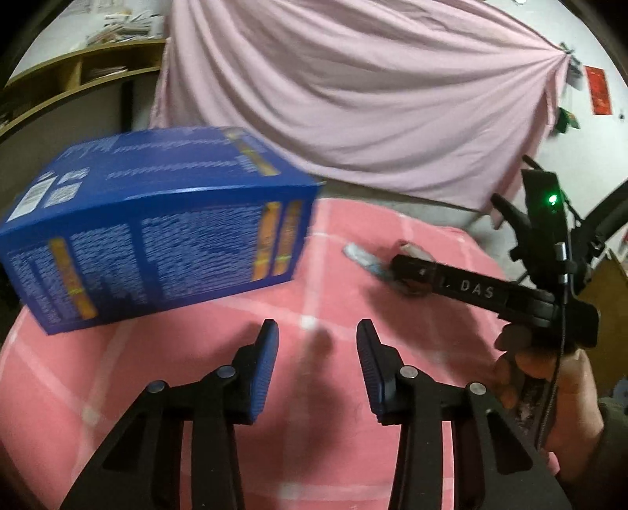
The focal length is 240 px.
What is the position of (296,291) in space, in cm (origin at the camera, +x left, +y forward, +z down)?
(1.2, 15.9, 1.7)

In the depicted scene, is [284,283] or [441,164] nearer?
[284,283]

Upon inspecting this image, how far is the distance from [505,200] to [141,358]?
101.4cm

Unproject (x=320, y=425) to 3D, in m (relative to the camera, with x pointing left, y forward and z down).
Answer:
(-0.003, 0.101, 0.080)

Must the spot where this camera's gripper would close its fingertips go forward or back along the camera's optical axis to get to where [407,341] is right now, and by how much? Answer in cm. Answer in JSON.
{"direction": "forward", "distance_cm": 2.6}

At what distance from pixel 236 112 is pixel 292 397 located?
100.2cm

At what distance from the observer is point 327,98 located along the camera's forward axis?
2.486 ft

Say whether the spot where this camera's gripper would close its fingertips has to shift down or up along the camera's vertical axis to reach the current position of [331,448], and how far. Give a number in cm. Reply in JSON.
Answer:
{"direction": "down", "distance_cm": 5.6}

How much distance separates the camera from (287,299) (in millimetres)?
152

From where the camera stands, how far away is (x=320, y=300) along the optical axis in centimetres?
15.9

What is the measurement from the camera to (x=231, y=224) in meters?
0.110

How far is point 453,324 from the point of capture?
0.185 meters

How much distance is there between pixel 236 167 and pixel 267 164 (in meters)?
0.023

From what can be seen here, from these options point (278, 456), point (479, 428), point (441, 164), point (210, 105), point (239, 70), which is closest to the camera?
point (479, 428)

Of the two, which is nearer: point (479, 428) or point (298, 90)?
point (479, 428)

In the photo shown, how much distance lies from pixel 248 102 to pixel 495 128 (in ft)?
3.482

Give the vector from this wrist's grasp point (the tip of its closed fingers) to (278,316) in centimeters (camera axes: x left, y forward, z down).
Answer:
(2.2, 1.1, -0.4)

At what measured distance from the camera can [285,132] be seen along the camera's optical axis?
33.28 inches

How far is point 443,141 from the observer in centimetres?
82.1

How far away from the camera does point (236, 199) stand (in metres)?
0.102

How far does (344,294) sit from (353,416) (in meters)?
0.085

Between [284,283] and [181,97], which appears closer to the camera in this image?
[284,283]

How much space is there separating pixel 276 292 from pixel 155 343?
0.270 ft

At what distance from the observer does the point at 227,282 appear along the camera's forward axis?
0.133m

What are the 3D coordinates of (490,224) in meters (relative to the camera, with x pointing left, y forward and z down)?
(-0.976, 1.075, -0.228)

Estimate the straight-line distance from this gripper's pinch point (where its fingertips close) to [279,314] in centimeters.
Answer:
2.5

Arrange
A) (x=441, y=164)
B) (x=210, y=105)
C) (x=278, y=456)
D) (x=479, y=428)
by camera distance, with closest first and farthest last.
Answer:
(x=479, y=428) < (x=278, y=456) < (x=210, y=105) < (x=441, y=164)
